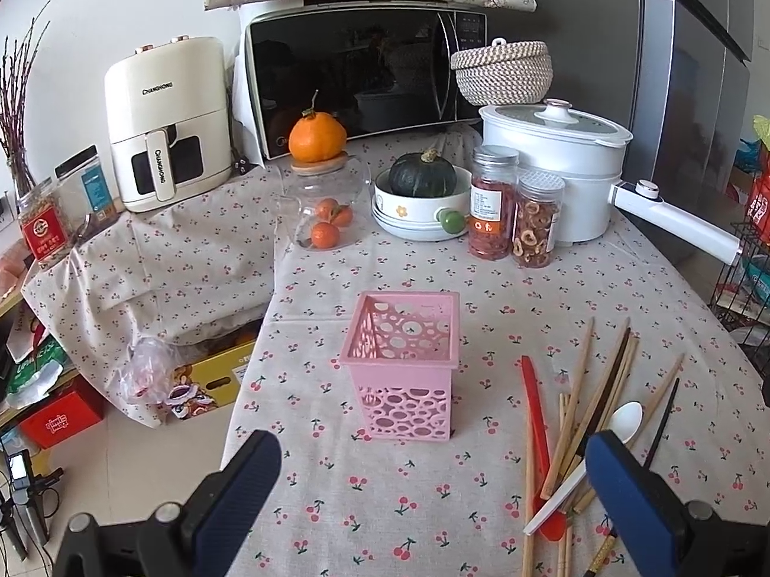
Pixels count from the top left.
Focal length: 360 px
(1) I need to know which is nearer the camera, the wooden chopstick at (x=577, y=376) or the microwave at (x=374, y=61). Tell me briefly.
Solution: The wooden chopstick is closer to the camera.
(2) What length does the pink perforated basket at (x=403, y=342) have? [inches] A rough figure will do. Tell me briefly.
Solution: 5 in or so.
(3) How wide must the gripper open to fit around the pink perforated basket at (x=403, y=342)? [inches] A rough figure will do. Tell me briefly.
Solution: 3 in or so.
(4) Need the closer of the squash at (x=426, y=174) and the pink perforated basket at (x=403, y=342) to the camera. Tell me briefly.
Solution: The pink perforated basket sits closer.
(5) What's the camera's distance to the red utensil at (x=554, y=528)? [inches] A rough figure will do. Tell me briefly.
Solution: The red utensil at (x=554, y=528) sits about 9 in away.
